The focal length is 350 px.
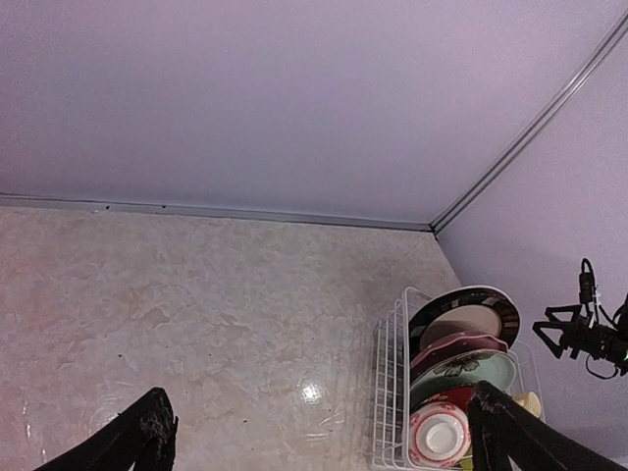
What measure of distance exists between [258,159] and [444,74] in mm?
374

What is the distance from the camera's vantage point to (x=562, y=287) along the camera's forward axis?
2.330ft

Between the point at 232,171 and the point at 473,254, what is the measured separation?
2.374 ft

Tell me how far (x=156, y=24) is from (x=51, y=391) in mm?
466

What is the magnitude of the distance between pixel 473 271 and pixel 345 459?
0.691 meters

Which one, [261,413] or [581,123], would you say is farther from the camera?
[581,123]

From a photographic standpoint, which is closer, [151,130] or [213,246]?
[151,130]

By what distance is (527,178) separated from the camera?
80.8 cm

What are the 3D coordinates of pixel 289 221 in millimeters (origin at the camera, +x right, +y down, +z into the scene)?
(-52, -31, 724)

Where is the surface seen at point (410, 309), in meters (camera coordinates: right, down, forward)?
(0.208, 0.159, 0.724)

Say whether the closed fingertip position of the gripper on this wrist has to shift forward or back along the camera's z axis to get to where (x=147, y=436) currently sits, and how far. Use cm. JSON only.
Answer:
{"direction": "back", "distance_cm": 1.7}

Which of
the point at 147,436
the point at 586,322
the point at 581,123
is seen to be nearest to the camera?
the point at 147,436

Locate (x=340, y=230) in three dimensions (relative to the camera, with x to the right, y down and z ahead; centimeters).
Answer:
(5.6, -1.4, 77.7)

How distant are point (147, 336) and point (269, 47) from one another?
0.428 metres

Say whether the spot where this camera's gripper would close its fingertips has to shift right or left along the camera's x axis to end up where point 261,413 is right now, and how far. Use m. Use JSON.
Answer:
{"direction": "left", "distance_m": 0.075}

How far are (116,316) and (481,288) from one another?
0.550 metres

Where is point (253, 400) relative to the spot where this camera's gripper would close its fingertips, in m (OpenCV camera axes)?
(-0.086, 0.178, 0.347)

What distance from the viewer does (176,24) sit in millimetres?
349

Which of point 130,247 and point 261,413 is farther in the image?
point 130,247

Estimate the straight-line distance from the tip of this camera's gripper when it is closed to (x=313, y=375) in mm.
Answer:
451

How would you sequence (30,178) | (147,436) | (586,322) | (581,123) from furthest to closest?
(581,123) > (586,322) > (30,178) > (147,436)

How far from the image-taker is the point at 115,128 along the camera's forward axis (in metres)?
0.434

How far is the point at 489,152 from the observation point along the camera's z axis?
2.676 feet

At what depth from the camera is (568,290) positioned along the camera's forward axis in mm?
695

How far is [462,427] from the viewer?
1.383 feet

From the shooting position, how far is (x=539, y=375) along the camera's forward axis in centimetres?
72.1

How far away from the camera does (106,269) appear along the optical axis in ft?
1.464
